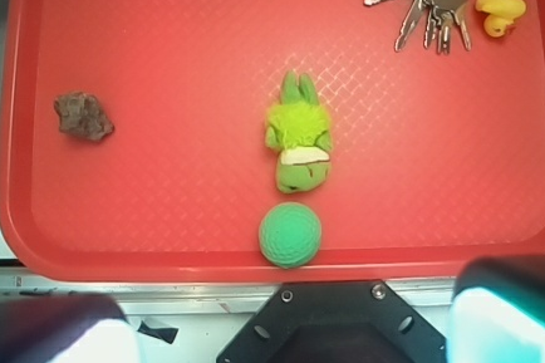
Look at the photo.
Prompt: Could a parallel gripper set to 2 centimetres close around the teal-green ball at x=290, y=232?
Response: no

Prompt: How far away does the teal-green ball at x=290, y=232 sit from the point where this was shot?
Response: 10.0 inches

